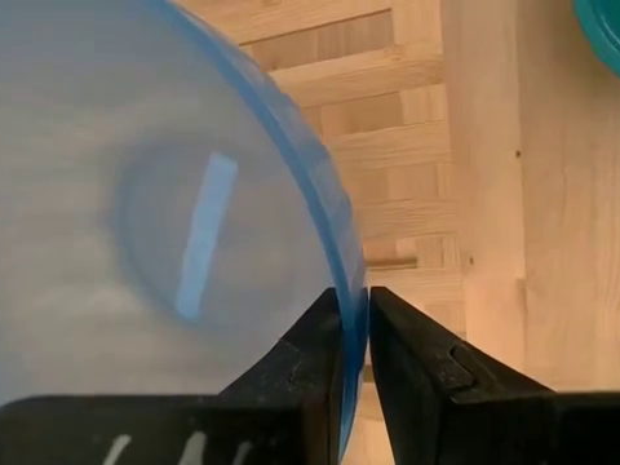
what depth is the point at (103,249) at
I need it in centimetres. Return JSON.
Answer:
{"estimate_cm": 16}
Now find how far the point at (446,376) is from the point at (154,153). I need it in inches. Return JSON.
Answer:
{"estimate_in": 5}
